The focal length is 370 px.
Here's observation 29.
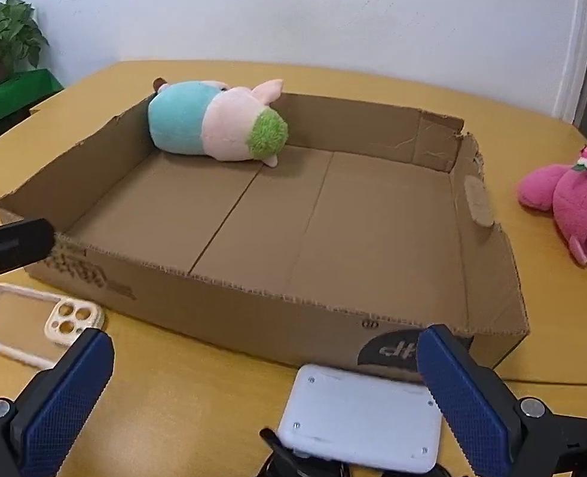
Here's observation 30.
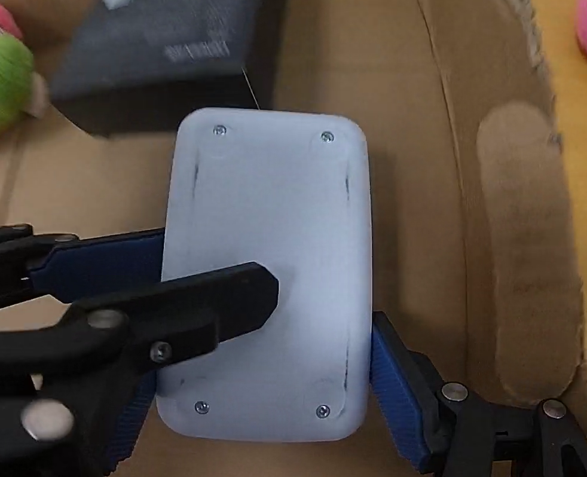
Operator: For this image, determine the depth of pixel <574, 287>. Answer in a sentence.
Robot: Its depth is about 67 millimetres.
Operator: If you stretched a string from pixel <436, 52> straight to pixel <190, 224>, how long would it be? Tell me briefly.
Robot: Roughly 145 millimetres in a straight line.
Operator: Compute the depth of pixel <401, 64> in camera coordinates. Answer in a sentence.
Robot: It's 160 millimetres away.
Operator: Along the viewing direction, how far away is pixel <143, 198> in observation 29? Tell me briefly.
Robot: Somewhere near 412 millimetres.
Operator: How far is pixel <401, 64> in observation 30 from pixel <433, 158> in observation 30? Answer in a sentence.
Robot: The distance is about 52 millimetres.
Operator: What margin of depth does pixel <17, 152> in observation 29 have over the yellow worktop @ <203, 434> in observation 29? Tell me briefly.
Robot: Close to 294 millimetres.
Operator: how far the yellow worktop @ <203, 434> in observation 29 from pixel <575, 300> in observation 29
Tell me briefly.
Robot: About 398 millimetres.
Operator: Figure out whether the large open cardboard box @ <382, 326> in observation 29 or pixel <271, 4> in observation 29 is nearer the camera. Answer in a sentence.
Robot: The large open cardboard box @ <382, 326> in observation 29 is nearer the lens.
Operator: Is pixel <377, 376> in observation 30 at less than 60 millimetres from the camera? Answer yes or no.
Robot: no
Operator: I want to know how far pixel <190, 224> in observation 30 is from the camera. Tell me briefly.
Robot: Estimated at 106 millimetres.
